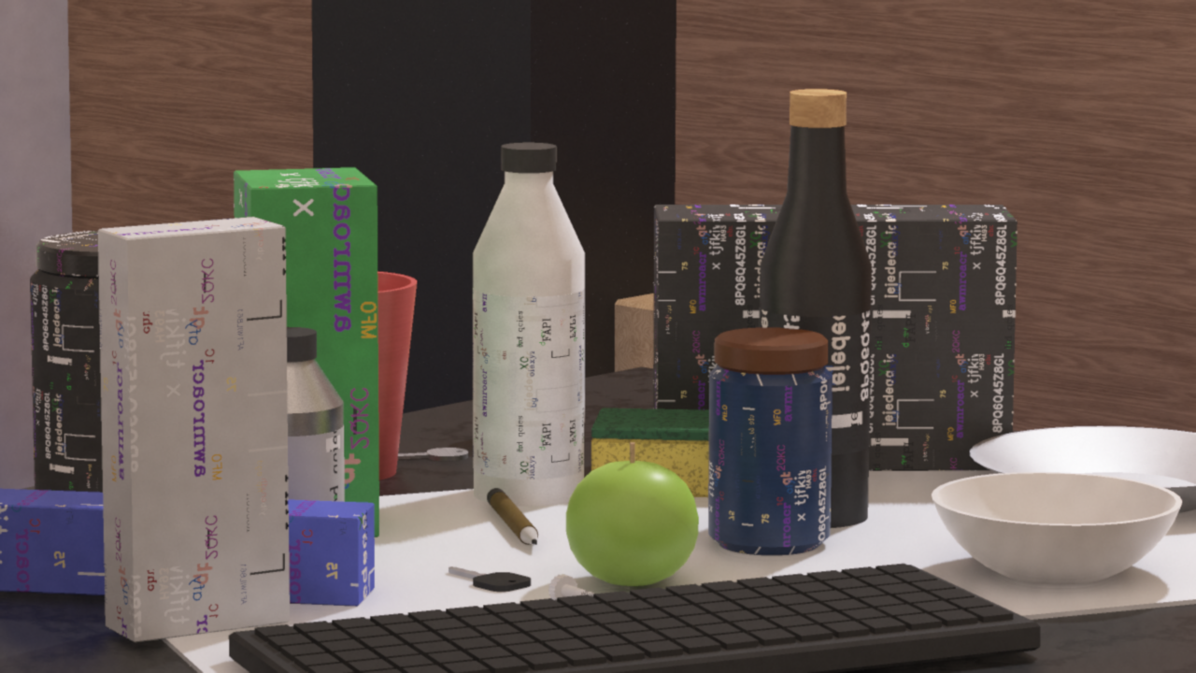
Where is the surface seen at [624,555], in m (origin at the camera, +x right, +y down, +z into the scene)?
(0.013, 0.109, 1.968)

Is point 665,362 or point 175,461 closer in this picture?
point 175,461

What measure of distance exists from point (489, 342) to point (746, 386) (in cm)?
18.6

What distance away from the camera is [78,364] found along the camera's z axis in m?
2.137

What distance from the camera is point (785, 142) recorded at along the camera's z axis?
16.864ft

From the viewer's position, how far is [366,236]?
2.072 m

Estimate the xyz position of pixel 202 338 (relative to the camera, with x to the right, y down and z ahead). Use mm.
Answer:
(-187, 1, 1875)

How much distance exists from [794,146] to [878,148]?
2947mm

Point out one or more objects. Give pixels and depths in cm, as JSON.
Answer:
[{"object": "key", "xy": [439, 454], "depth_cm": 231.1}, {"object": "plate", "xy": [1099, 455], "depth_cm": 226.4}]

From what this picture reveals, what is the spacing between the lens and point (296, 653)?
1796 millimetres

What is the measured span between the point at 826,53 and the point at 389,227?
1300mm

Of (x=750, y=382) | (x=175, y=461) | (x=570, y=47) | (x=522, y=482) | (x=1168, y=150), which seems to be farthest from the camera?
(x=1168, y=150)

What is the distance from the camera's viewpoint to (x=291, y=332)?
6.643 feet

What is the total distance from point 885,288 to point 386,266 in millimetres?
1704

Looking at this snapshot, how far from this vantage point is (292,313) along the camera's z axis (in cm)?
207.1

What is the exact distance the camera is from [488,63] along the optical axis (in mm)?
3783

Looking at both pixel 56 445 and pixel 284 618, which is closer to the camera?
pixel 284 618

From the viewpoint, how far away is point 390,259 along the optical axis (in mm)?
3910
